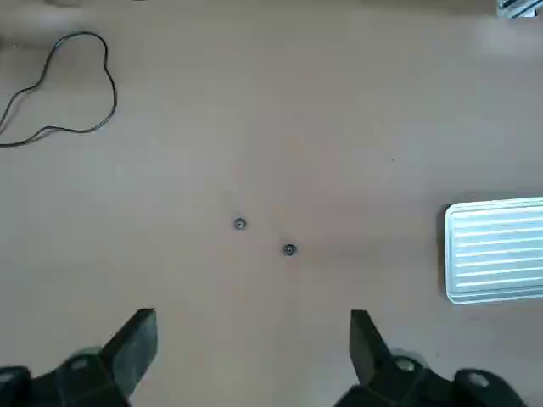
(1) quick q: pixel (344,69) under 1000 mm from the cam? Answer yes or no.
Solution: Yes
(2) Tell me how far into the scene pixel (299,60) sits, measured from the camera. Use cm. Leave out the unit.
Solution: 60.5
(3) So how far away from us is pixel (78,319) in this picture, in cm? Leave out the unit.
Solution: 61.7
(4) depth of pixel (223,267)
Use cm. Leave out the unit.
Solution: 62.4
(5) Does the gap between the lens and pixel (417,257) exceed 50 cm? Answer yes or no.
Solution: Yes
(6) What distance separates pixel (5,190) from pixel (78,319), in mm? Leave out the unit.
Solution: 272
